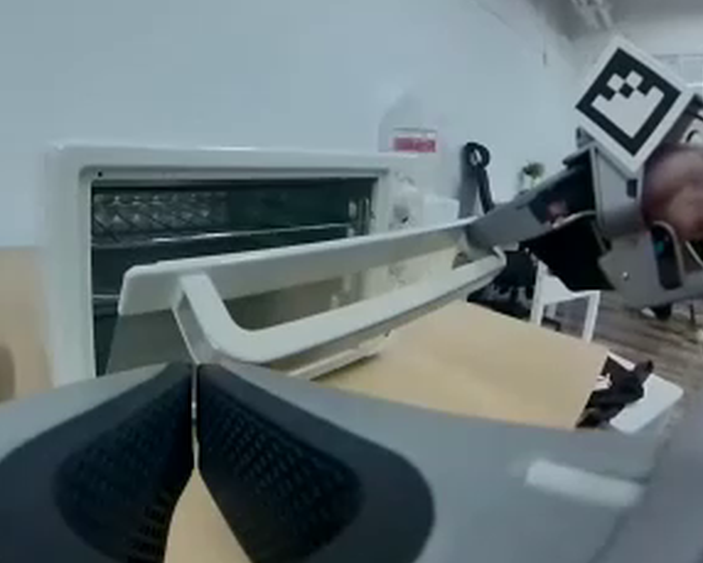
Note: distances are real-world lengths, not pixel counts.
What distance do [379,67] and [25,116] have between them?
1551mm

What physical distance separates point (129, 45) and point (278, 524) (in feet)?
3.979

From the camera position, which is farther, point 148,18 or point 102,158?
point 148,18

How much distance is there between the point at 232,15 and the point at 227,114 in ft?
1.208

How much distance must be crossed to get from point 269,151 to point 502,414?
1.325 ft

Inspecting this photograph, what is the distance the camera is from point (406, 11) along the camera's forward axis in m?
1.725

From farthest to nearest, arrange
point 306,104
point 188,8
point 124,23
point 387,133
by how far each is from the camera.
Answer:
1. point 387,133
2. point 306,104
3. point 188,8
4. point 124,23

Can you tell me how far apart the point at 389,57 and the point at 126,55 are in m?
1.302

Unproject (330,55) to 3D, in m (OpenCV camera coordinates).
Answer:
(-0.028, -0.936, 1.418)

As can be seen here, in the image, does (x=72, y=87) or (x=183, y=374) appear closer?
(x=183, y=374)

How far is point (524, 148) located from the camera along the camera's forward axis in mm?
3118

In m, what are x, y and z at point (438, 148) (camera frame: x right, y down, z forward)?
(0.420, -0.577, 1.710)

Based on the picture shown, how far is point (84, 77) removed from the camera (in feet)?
2.441

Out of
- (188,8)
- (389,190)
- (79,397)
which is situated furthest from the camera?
(188,8)

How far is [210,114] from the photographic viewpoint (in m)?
1.090

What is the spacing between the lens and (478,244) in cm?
32.6

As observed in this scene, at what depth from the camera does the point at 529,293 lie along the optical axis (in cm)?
247.2

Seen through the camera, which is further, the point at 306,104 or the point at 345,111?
the point at 345,111

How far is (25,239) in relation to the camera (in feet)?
2.496

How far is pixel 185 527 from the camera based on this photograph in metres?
0.248

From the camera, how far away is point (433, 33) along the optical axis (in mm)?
1922

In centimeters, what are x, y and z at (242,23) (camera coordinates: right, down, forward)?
(-32.4, -91.1, 107.8)

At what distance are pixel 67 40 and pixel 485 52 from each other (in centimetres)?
260.5
